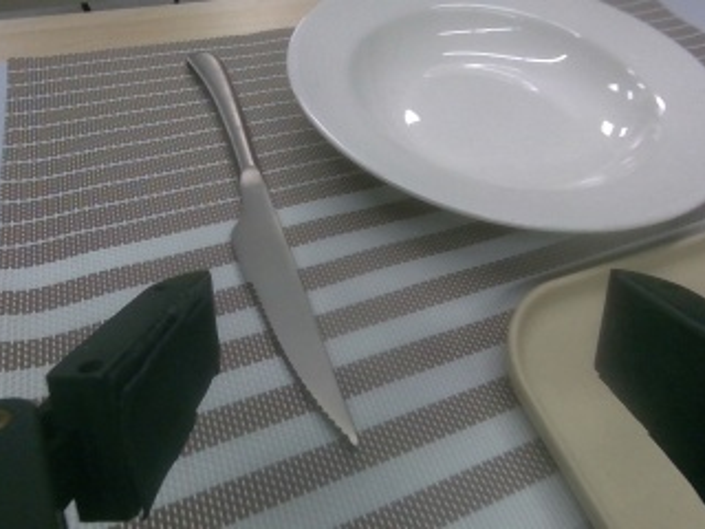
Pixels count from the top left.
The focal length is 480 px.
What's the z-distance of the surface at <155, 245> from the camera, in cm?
19.2 cm.

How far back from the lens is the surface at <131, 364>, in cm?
6.6 cm.

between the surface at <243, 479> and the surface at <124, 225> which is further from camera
The surface at <124, 225>.

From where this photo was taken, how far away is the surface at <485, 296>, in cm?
18.8 cm.

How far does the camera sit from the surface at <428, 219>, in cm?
21.1 cm.

